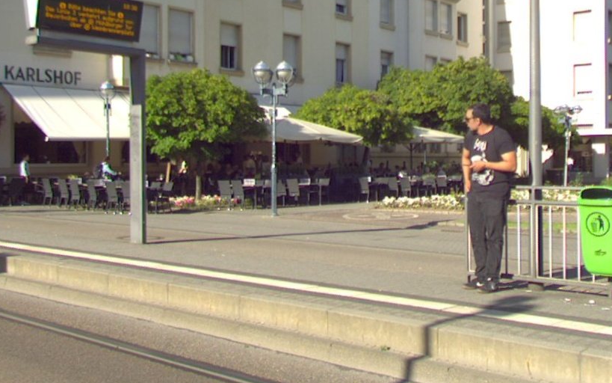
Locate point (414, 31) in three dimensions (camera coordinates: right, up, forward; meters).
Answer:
(6.28, 8.96, 42.54)

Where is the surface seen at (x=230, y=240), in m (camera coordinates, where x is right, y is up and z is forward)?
(-1.23, -0.78, 12.36)

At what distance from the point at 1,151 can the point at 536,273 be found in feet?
69.5

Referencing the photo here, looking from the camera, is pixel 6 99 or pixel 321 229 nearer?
pixel 321 229

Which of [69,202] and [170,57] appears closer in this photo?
[69,202]

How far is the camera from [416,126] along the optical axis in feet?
117

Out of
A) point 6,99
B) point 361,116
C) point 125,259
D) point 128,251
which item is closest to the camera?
point 125,259

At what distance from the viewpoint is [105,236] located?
504 inches

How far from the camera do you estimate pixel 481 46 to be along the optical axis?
4945 cm

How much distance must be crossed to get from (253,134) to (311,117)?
553 cm

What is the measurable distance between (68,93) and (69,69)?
0.96m

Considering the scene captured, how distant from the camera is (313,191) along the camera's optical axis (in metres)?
24.6

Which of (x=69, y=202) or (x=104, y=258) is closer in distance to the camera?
(x=104, y=258)

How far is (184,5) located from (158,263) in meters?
22.6

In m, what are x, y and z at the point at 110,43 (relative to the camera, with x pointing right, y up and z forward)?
(-2.78, 2.06, 10.60)

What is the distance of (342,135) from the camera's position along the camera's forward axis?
27.9m

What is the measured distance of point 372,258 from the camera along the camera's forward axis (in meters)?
9.69

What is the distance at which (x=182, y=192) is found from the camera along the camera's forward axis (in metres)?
25.6

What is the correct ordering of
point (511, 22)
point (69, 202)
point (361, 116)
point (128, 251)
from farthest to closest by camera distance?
point (511, 22) → point (361, 116) → point (69, 202) → point (128, 251)

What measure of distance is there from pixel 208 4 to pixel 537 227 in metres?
26.9

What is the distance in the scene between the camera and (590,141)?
46.2 metres

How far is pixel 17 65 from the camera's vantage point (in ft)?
83.4

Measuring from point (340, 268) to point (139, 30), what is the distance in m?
4.85
